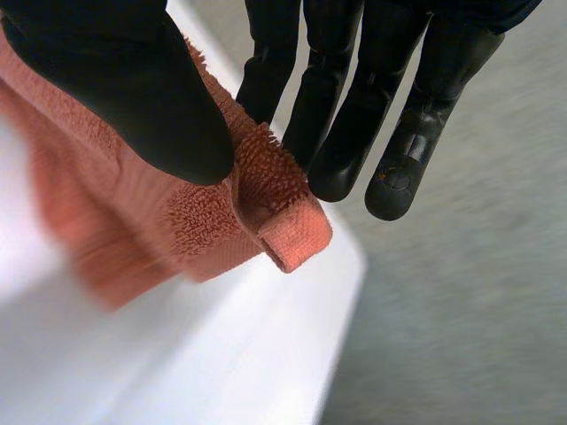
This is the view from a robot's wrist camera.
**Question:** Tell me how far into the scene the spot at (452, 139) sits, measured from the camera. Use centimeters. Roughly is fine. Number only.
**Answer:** 59

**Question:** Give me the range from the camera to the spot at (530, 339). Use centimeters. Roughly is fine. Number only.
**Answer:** 68

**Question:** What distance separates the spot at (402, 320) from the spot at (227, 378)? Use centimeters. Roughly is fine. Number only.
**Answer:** 50

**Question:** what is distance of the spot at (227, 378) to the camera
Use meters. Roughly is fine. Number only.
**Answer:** 0.41

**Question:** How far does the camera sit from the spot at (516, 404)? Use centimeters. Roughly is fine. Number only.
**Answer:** 75

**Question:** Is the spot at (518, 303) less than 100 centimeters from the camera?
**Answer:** yes

